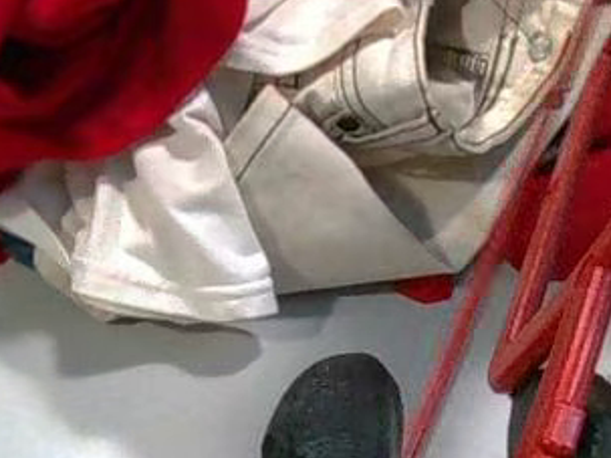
How far is the point at (186, 3) from where the picture was taken in mm? No need to be exact.
Answer:
309
How far is the point at (408, 41) from where the picture was taken in mm? No need to be exact.
Answer:
323
How far is the point at (23, 51) from where the picture was taken in mm? No need to be exact.
Answer:
308
How far is the point at (347, 55) from where the picture was taken in mm? No need to be exact.
Answer:
327
How far is the point at (404, 309) from where the picture was taken in mm? No need to be exact.
Answer:
352
How far is the point at (345, 105) from where the picture was taken in mm? No need to be exact.
Answer:
326
If you measured straight from the point at (347, 55) to the point at (404, 309) with a ruler, what would you get in mm? No need to be exact.
Answer:
108
